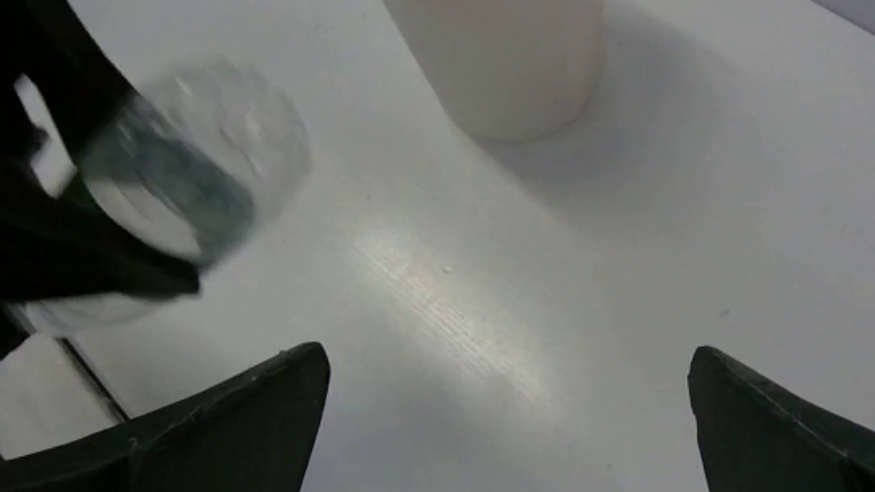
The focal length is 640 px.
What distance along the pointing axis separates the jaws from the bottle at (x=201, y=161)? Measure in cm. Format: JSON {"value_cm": 11.3}
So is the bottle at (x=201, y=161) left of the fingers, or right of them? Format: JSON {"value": "left"}
